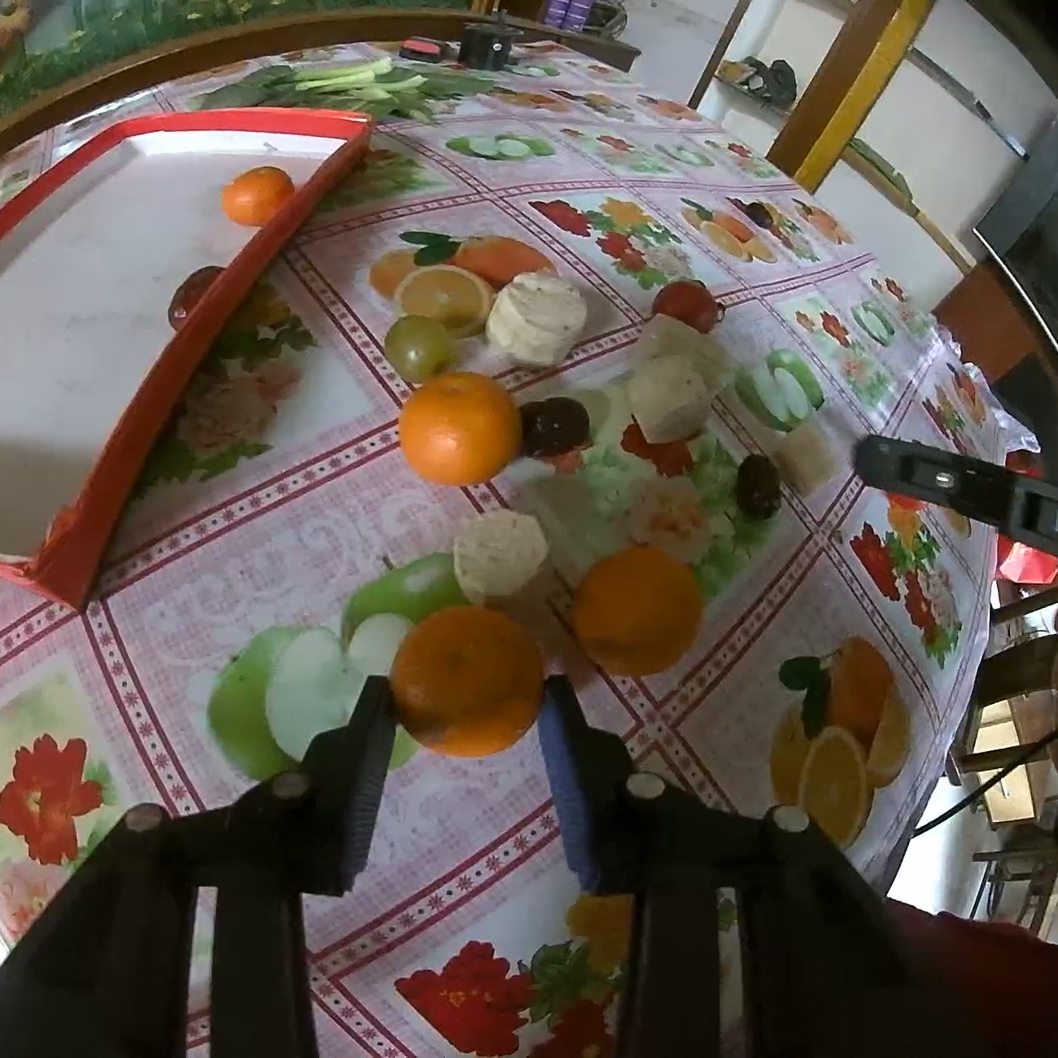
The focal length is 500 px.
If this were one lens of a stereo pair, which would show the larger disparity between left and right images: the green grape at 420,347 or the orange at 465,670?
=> the orange
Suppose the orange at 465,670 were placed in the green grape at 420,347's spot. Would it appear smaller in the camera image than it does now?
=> yes
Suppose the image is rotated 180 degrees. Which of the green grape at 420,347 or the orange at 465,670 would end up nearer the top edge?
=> the orange
